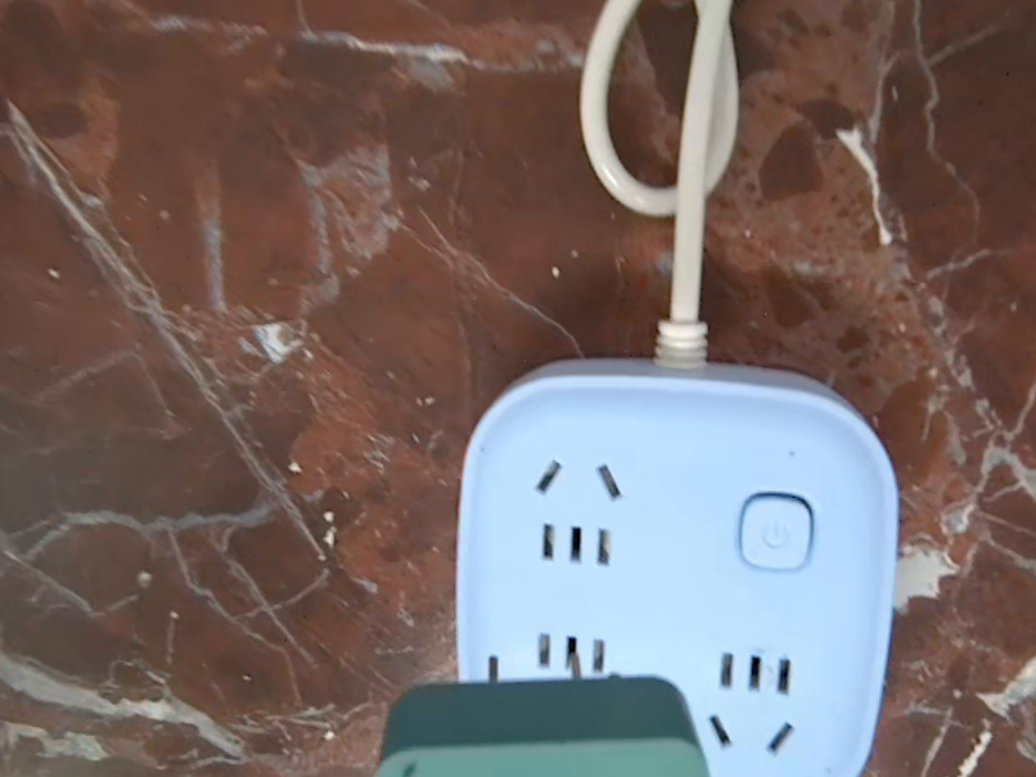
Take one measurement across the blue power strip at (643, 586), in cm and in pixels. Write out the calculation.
Actual span ≈ 9.8 cm
Edges: (456, 571), (892, 606)
Apparent span = √((892 - 456)² + (606 - 571)²) = 437 px
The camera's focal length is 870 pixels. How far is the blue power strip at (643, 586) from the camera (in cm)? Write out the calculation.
Depth = focal length · actual span / apparent span = 870 · 9.8 / 437 = 19.5 cm
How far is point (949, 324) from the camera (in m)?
0.207
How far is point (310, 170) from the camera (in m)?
0.224
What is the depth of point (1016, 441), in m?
0.209
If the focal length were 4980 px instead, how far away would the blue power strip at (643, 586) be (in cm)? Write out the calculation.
Depth = focal length · actual span / apparent span = 4980 · 9.8 / 437 = 111.7 cm
